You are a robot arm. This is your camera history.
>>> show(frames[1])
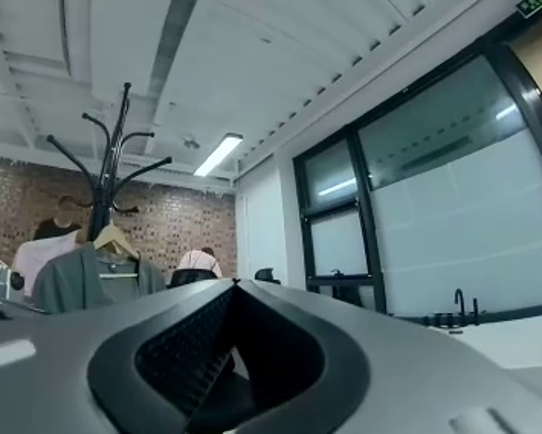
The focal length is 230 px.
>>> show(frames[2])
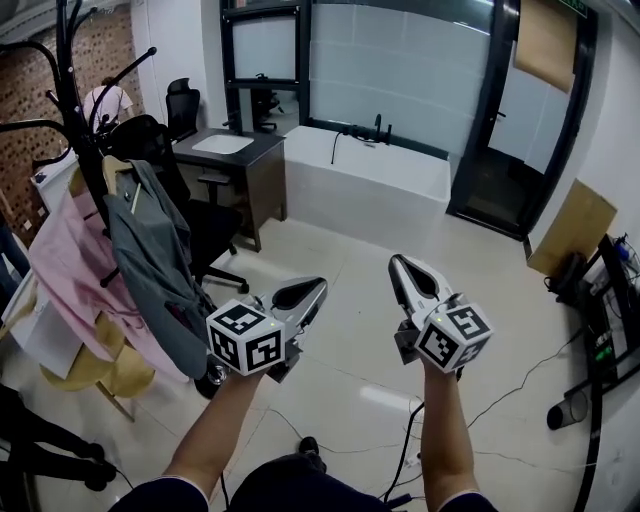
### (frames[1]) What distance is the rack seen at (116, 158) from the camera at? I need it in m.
0.62 metres

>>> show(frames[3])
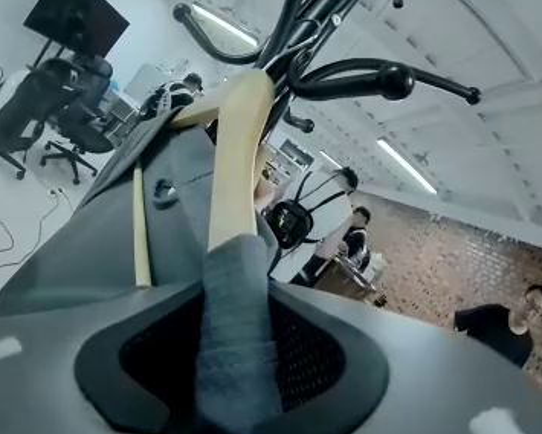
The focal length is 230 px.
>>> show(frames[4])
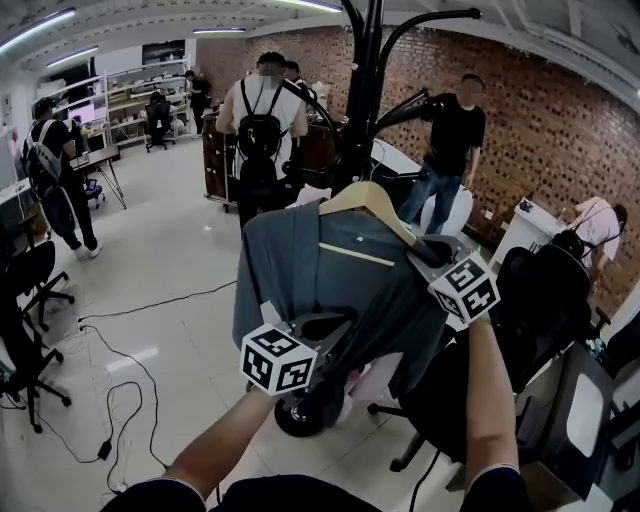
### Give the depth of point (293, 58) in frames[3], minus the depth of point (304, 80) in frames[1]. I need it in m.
-1.94 metres

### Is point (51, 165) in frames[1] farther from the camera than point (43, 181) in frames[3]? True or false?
true

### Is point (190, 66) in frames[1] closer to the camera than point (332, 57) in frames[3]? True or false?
true

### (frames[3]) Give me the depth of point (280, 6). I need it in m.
2.05 metres

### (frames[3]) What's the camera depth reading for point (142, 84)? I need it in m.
3.28 metres

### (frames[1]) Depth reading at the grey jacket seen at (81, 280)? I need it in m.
0.44 metres

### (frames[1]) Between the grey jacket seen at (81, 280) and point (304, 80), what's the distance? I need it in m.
2.44 metres

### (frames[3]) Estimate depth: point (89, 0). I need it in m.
1.30 metres

